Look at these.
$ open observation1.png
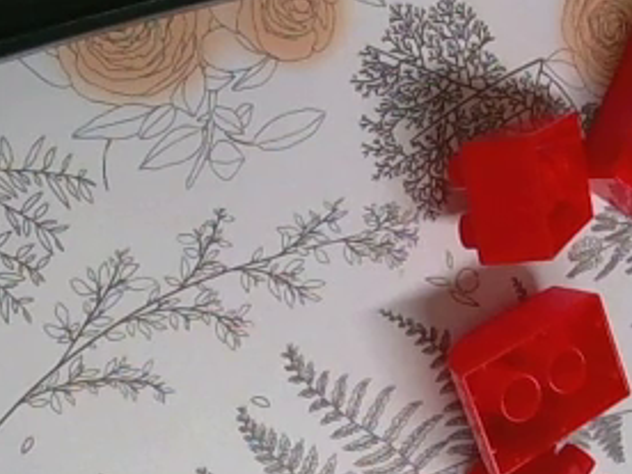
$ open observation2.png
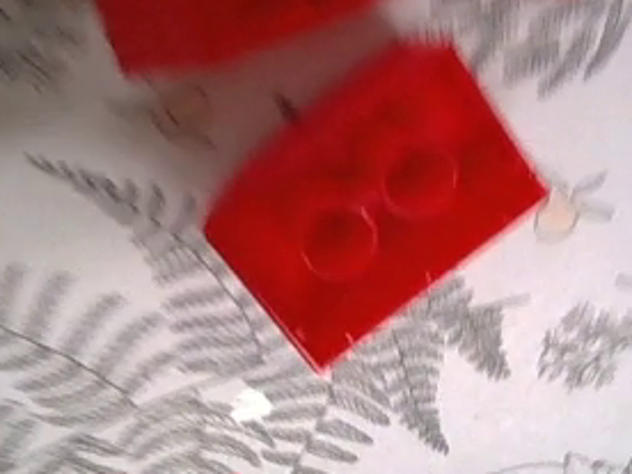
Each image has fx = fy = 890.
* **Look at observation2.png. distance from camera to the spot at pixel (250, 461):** 173 mm.
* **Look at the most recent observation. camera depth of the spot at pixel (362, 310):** 144 mm.
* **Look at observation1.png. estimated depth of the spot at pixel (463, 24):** 248 mm.
